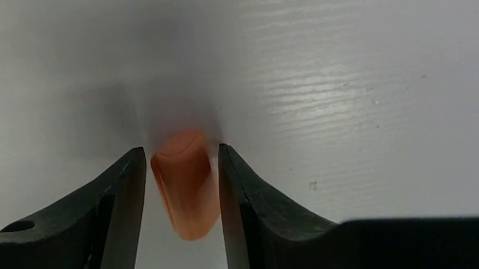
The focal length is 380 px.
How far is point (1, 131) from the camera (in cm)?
15.3
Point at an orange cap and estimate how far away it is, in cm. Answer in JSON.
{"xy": [180, 165], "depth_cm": 13.5}
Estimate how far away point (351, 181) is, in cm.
16.2
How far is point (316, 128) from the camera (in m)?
0.15
